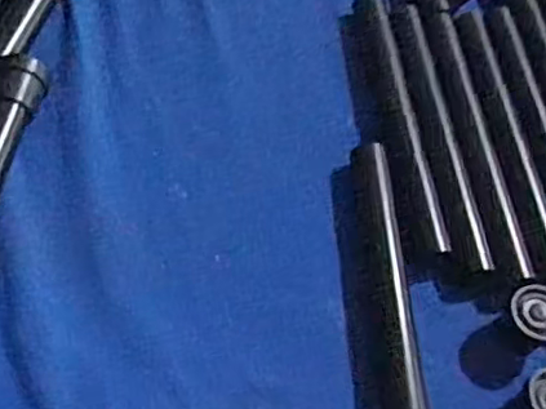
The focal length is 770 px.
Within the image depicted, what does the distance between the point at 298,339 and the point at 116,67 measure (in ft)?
0.749

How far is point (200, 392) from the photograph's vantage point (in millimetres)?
431

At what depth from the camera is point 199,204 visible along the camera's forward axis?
0.491 meters

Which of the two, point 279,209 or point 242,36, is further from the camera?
point 242,36

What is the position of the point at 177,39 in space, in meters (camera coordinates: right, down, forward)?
(-0.068, -0.117, 0.554)

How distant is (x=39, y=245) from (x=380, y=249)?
0.675ft

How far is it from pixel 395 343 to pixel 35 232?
22.3 cm

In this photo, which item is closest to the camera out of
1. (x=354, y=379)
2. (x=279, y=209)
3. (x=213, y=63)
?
(x=354, y=379)

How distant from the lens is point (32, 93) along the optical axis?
1.593 ft

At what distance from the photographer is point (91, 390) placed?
0.414m

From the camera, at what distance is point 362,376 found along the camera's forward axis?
0.440m

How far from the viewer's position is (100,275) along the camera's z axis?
0.454m

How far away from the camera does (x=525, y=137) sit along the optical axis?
53.4 centimetres

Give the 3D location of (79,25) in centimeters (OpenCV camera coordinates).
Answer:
(-13.5, -12.5, 54.2)

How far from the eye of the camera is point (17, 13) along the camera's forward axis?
51.8 centimetres

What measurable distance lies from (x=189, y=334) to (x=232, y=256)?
5.9 centimetres

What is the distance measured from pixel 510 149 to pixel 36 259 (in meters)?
0.316

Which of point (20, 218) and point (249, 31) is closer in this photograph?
point (20, 218)

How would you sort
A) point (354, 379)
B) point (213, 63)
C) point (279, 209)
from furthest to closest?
point (213, 63) → point (279, 209) → point (354, 379)

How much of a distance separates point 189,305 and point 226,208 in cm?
7.1

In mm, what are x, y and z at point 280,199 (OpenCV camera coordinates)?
(5, -3, 499)

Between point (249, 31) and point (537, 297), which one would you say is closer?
point (537, 297)

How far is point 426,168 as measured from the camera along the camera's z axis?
0.506m
